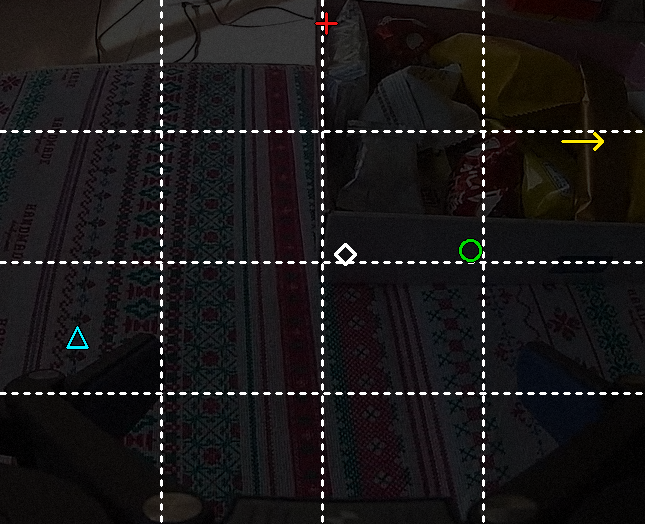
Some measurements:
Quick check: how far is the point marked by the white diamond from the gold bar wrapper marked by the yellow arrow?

13.9 cm

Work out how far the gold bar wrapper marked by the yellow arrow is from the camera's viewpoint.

25.2 cm

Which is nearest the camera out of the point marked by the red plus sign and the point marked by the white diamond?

the point marked by the white diamond

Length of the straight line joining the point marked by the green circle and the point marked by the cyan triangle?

17.8 cm

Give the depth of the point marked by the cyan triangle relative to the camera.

23.5 cm

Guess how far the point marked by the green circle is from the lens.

24.4 cm

